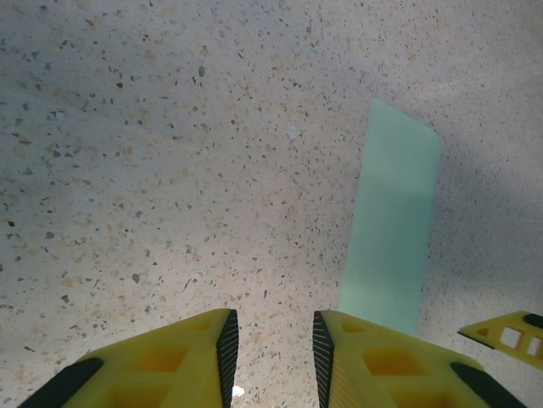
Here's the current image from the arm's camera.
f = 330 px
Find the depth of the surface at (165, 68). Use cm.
Approximately 16 centimetres.

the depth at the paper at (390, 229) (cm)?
That's 26 centimetres.

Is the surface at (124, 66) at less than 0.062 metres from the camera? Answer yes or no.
No

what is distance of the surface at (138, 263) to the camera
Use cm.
Maybe 15 centimetres.

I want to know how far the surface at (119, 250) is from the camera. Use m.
Its depth is about 0.14 metres.

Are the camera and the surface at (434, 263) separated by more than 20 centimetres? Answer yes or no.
Yes

